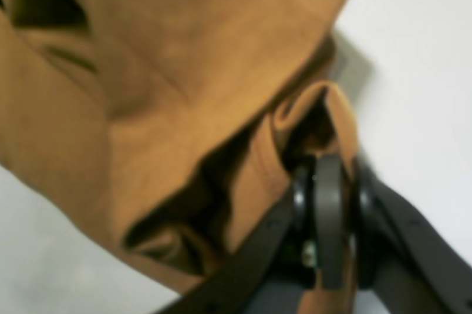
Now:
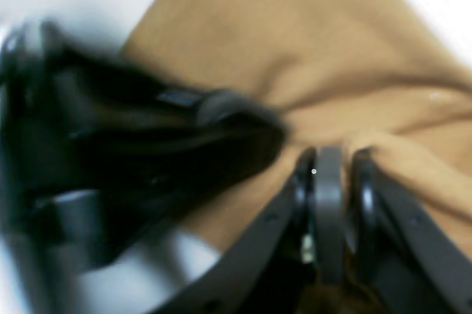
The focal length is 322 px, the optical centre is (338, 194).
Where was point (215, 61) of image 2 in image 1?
out of view
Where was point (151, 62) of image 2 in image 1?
out of view
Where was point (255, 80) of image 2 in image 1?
out of view
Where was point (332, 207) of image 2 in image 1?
moved
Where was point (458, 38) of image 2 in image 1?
out of view
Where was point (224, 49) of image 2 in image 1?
out of view
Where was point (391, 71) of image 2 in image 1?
out of view
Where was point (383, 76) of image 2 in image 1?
out of view
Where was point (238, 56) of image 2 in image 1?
out of view
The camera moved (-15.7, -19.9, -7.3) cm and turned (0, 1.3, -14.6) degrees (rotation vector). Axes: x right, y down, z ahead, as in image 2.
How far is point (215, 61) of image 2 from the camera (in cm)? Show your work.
Match in image 1: out of view, so can't triangulate
Depth ≈ 14.5 cm
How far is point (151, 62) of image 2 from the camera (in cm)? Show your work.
Match in image 1: out of view, so can't triangulate
Depth ≈ 14.8 cm
